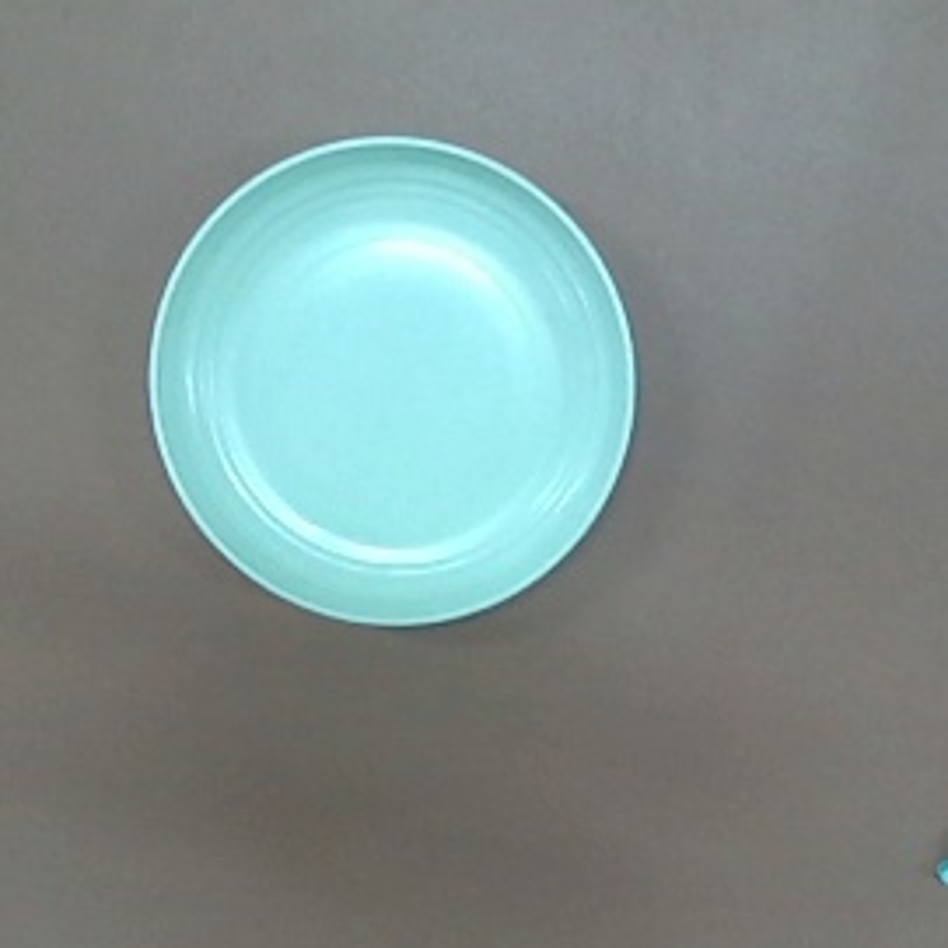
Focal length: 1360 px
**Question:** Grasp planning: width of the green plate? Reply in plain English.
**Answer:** My estimate is 0.197 metres.

